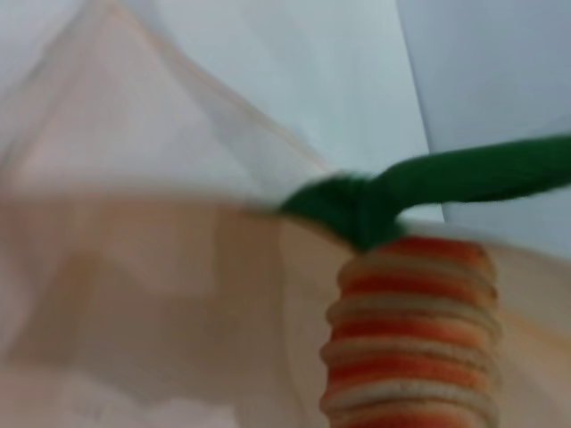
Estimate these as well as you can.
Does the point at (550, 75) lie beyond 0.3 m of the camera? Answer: yes
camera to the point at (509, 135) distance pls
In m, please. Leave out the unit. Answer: 0.499
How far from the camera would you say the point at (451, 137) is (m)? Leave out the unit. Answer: 0.548
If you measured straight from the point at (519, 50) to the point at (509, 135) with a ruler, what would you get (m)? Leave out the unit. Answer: 0.081
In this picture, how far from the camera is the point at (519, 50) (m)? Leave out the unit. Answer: 0.506
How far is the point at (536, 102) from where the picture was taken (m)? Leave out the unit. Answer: 0.484
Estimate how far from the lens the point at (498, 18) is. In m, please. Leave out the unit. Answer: 0.531
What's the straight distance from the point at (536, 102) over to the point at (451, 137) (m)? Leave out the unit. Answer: 0.088
